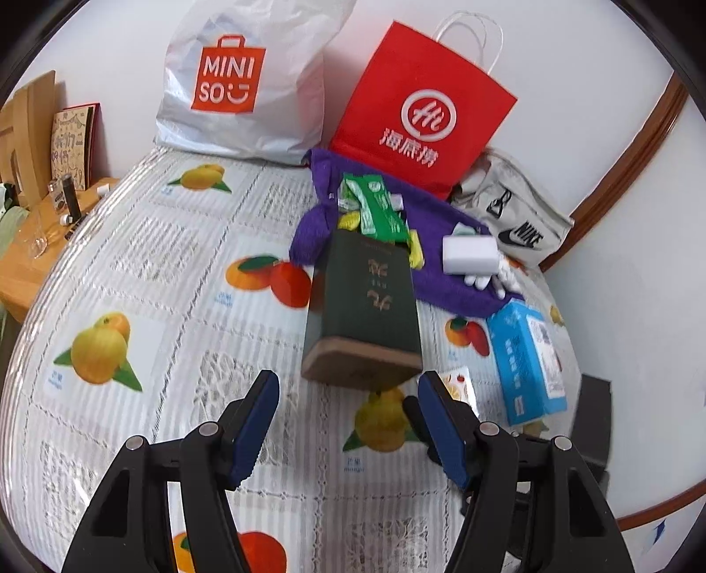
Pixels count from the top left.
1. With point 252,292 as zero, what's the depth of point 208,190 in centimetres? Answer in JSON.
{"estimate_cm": 4.2}
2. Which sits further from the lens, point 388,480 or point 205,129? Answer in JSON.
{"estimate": "point 205,129"}
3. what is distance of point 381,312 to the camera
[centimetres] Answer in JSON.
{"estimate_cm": 19.6}
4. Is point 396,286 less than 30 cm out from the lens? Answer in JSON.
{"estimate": true}
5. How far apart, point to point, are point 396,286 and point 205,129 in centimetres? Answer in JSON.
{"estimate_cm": 31.6}
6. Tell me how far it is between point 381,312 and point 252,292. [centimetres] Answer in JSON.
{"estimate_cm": 11.6}
